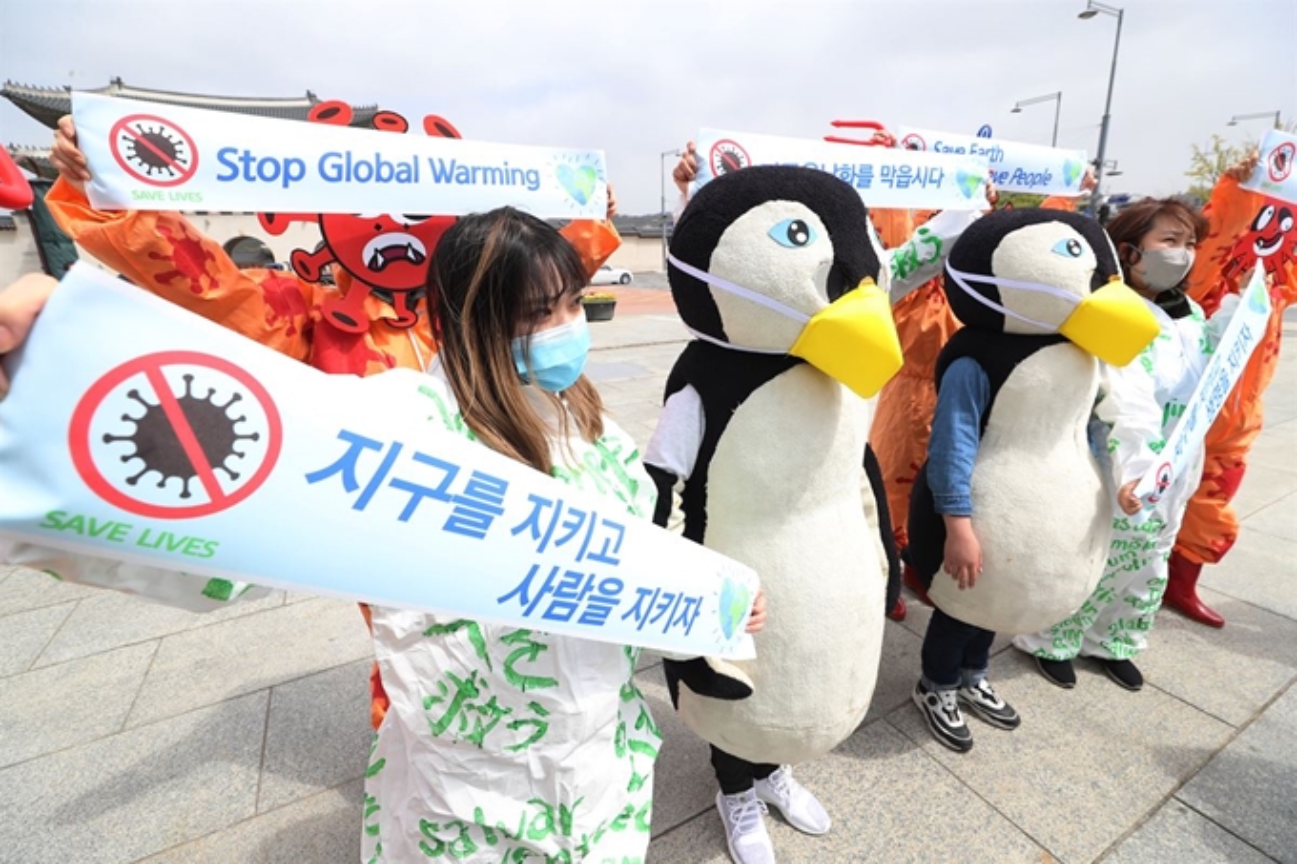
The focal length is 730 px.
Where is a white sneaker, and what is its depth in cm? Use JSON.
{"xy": [794, 802], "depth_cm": 167.6}
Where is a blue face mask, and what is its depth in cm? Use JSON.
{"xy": [554, 355], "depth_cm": 112.5}
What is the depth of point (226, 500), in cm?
75.9
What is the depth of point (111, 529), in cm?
71.7
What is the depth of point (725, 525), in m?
1.36
